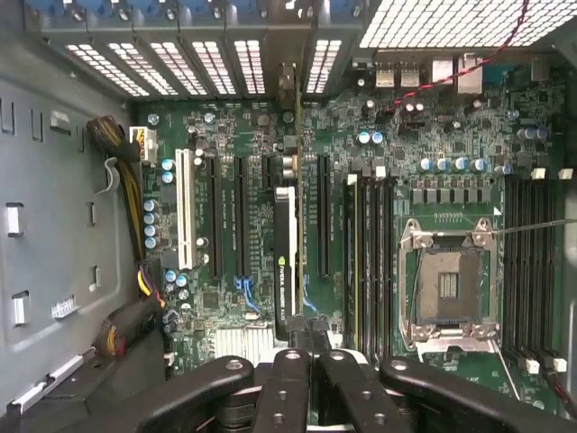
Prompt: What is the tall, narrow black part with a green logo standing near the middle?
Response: It's an NVIDIA graphics card, seen edge-on.

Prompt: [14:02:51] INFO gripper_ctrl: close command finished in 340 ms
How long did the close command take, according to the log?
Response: 340 ms

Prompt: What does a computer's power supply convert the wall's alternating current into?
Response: Direct current

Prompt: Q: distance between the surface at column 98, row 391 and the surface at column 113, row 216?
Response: 111 millimetres

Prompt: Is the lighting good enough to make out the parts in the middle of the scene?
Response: Yes, it's evenly bright

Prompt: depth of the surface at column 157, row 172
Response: 264 millimetres

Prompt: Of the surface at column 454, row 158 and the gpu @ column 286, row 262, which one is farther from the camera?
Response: the surface at column 454, row 158

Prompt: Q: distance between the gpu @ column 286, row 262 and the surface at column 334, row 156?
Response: 107 millimetres

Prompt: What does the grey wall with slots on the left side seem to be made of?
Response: Sheet metal

